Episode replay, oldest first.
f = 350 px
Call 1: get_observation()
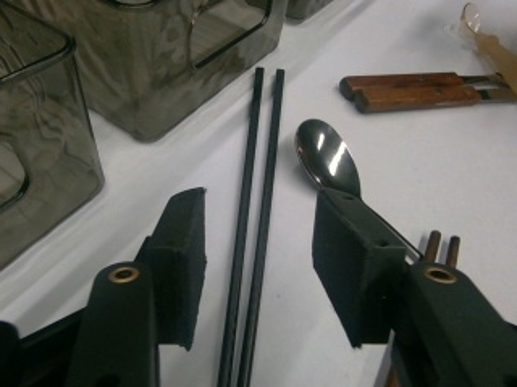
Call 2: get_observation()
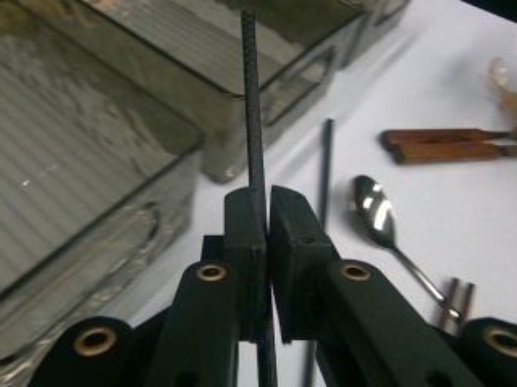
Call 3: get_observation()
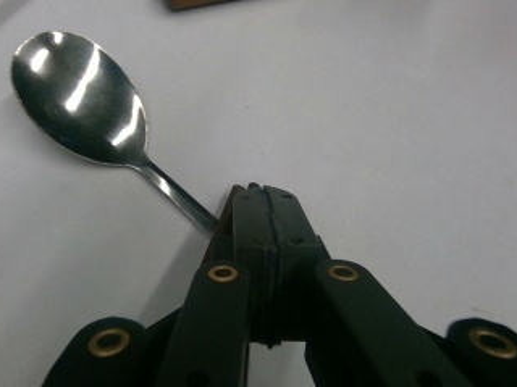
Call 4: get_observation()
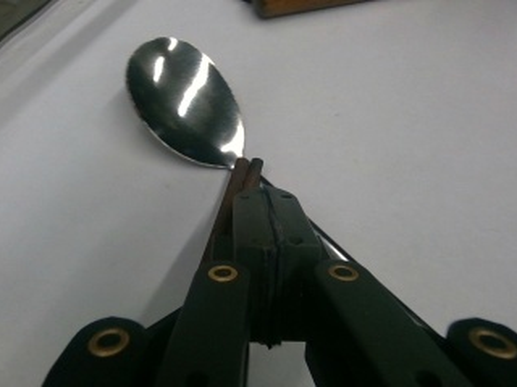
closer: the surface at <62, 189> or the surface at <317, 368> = the surface at <317, 368>
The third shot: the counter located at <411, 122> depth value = 15 cm
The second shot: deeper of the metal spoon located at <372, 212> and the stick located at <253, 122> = the metal spoon
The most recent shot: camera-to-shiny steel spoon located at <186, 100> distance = 12 cm
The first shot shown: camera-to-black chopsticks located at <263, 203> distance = 18 cm
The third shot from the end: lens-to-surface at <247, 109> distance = 12 cm
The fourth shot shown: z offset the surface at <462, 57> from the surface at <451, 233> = 4 cm
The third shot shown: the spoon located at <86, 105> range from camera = 11 cm
